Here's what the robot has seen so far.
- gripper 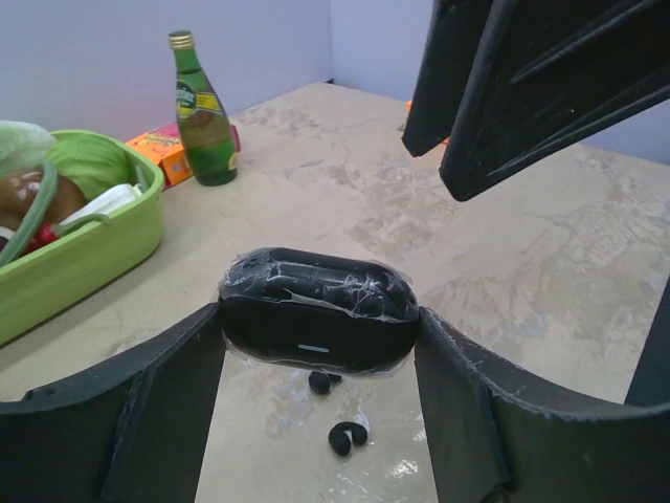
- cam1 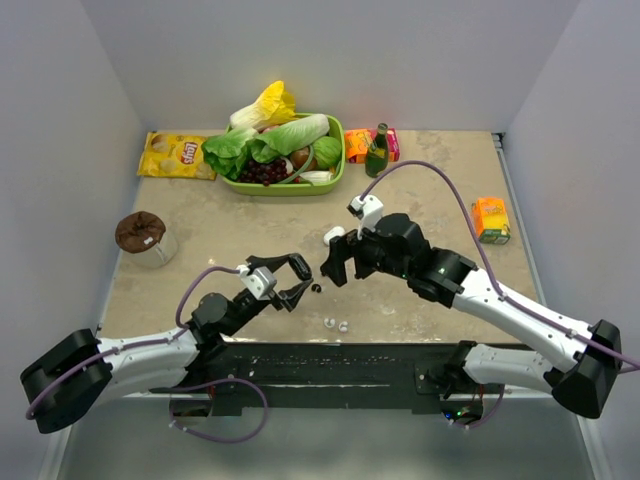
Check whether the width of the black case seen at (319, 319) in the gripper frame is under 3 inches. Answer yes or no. Yes.
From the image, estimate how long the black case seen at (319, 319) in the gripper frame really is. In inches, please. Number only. 2.5
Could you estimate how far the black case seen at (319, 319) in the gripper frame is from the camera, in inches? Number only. 4.9
